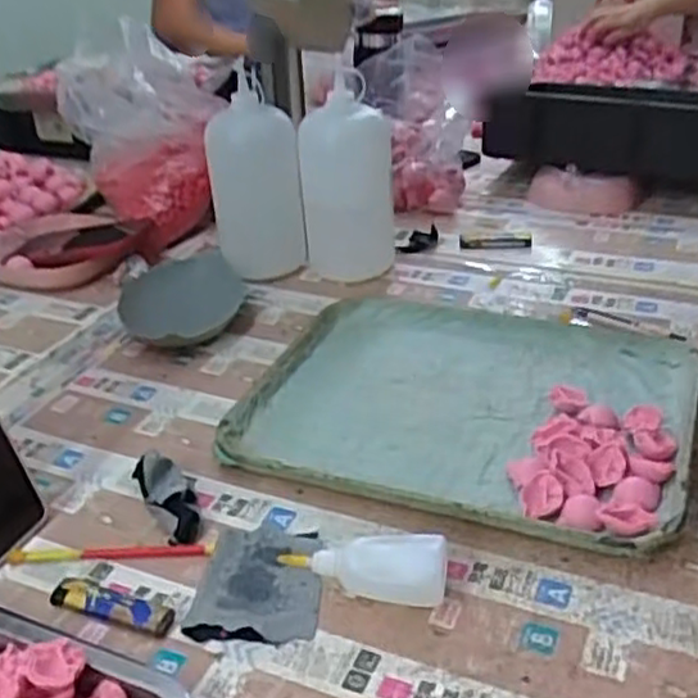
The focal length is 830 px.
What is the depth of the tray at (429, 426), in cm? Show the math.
Opposite edges: (223, 417), (688, 496)
Physical span across the line of sight ≈ 37.9 cm
Span in the image = √((688 − 223)² + (496 − 417)²) = 472 px
Distance from the camera = focal length × physical span ÷ span in the image = 830 × 37.9 ÷ 472 = 66.6 cm
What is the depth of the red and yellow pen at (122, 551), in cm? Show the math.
Opposite edges: (8, 557), (213, 549)
Physical span across the line of sight ≈ 13.8 cm
Span in the image = √((213 − 8)² + (557 − 549)²) = 205 px
Distance from the camera = focal length × physical span ÷ span in the image = 830 × 13.8 ÷ 205 = 55.9 cm
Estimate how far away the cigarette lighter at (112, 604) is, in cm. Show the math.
Opposite edges: (55, 587), (173, 625)
Physical span across the line of sight ≈ 7.6 cm
Span in the image = √((173 − 55)² + (625 − 587)²) = 124 px
Distance from the camera = focal length × physical span ÷ span in the image = 830 × 7.6 ÷ 124 = 50.9 cm
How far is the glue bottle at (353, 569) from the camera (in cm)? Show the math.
Opposite edges: (277, 560), (447, 560)
Physical span across the line of sight ≈ 10.6 cm
Span in the image = 447 − 277 = 170 px
Distance from the camera = focal length × physical span ÷ span in the image = 830 × 10.6 ÷ 170 = 51.8 cm
